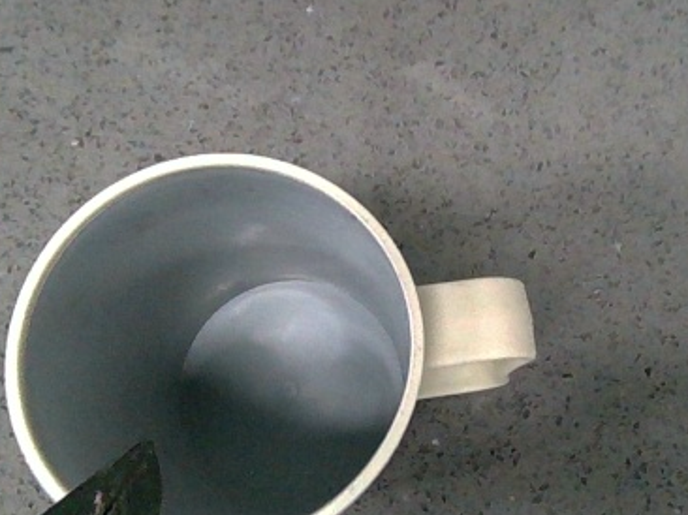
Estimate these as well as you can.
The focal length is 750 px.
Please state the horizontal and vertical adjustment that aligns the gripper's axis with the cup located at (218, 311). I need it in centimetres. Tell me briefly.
It's 7 centimetres to the left and 6 centimetres down.

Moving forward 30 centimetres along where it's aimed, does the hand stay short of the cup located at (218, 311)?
No

